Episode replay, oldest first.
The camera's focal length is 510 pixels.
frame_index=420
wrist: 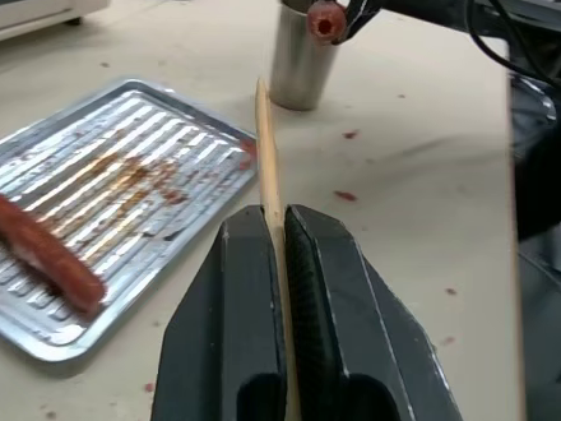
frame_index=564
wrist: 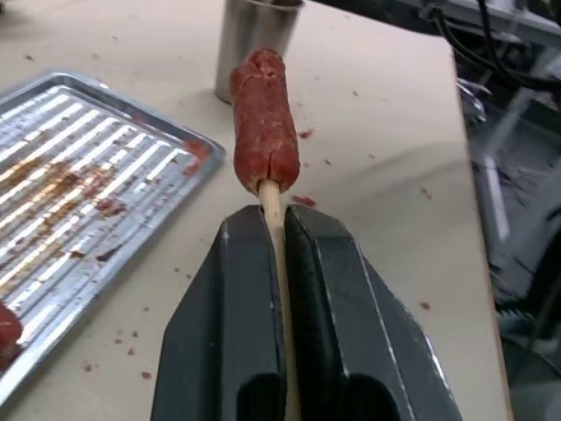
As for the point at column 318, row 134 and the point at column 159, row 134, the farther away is the point at column 318, row 134.
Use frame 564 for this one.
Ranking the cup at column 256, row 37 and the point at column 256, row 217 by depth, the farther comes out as the cup at column 256, row 37.
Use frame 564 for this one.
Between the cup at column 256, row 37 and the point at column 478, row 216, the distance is 20.7 cm.
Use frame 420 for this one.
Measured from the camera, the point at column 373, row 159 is 40.4 cm away.
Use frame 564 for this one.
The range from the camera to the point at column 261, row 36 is 36.6 cm.
